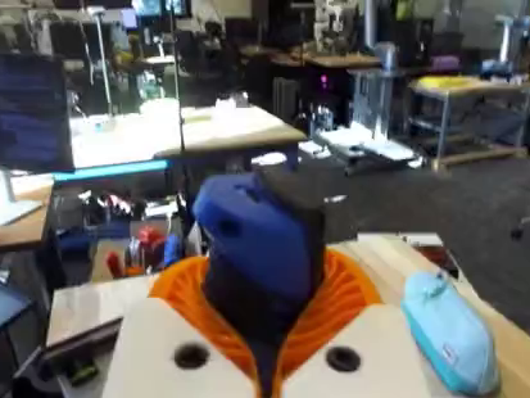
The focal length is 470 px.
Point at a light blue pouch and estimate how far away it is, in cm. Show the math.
Pixel: (449, 329)
Edge pixels: (411, 275), (491, 392)
Apparent size = √((491 - 411)² + (392 - 275)²) = 142 px
True size ≈ 22.6 cm
Depth = focal length × true size / apparent size = 470 × 22.6 / 142 = 74.8 cm
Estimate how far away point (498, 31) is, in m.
3.896
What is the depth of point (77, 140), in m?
2.571
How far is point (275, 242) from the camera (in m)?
0.147
